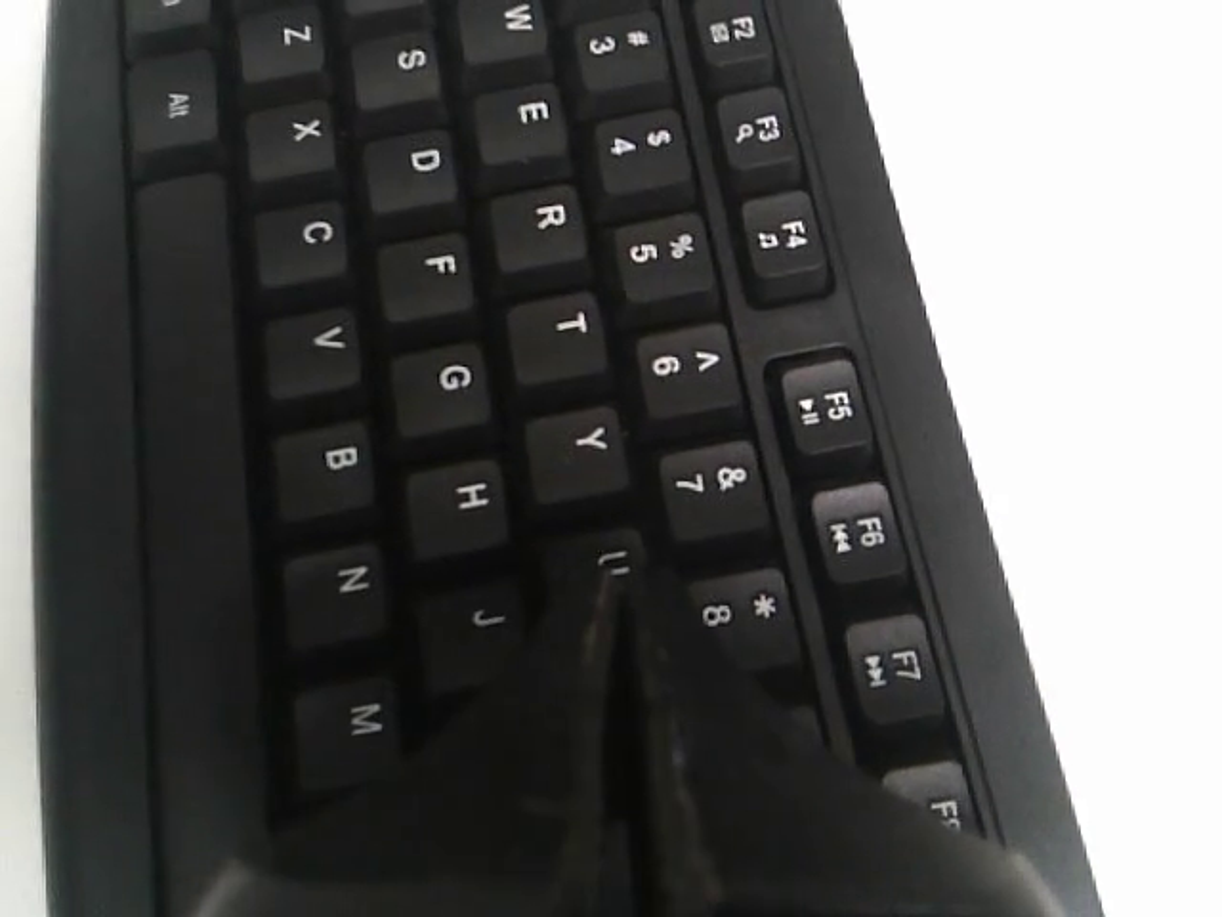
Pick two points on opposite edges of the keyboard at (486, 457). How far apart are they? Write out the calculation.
Actual size ≈ 14.2 cm
Edge pixels: (48, 457), (965, 457)
Size in pixels = 965 - 48 = 917 px
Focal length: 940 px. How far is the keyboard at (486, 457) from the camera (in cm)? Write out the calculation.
Depth = focal length × actual size / size in pixels = 940 × 14.2 / 917 = 14.6 cm
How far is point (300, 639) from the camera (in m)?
0.137
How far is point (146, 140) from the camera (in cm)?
16.1
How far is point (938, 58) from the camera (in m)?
0.173
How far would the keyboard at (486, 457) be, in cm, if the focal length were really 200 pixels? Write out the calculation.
Depth = focal length × actual size / size in pixels = 200 × 14.2 / 917 = 3.1 cm
